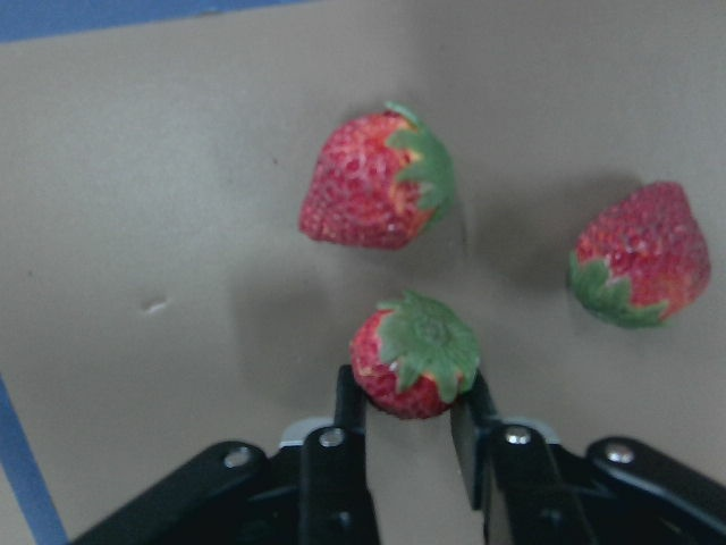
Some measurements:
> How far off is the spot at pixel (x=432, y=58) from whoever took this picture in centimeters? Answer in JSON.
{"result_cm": 12.9}
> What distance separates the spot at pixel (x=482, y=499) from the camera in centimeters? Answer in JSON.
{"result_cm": 12.3}
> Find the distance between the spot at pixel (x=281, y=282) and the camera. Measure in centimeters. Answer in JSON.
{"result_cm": 14.3}
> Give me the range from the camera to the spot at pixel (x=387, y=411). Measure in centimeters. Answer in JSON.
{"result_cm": 13.3}
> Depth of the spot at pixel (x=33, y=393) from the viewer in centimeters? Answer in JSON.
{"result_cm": 14.6}
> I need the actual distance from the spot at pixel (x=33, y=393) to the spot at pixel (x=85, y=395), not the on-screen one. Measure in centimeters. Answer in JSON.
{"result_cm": 1.4}
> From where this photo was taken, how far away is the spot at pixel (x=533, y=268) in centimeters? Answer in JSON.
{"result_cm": 15.0}
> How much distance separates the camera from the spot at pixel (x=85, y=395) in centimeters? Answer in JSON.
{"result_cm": 14.8}
